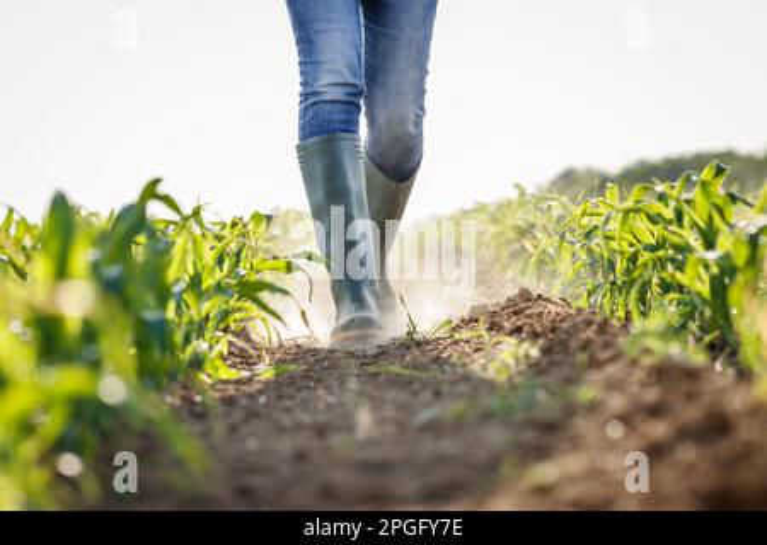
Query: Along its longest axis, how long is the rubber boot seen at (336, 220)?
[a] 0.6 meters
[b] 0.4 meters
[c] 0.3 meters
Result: b
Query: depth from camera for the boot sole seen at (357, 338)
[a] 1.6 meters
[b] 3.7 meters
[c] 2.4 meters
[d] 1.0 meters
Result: c
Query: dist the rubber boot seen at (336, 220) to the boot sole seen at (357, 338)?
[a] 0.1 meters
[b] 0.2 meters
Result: b
